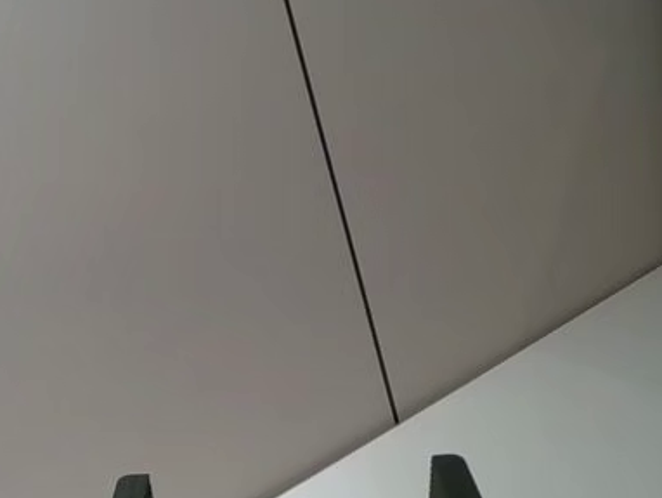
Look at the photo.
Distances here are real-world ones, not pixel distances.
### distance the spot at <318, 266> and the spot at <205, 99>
The spot at <205, 99> lies at a distance from the spot at <318, 266> of about 16.0 cm.

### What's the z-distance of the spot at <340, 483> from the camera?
From the viewpoint of this photo, the spot at <340, 483> is 55.1 cm away.

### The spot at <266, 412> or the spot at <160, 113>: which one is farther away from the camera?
In this photo, of the spot at <266, 412> and the spot at <160, 113>, the more distant one is the spot at <266, 412>.

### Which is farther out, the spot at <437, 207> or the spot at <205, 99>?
For the spot at <437, 207> versus the spot at <205, 99>, the deeper object is the spot at <437, 207>.

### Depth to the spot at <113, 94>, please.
The spot at <113, 94> appears at a camera distance of 45.1 cm.

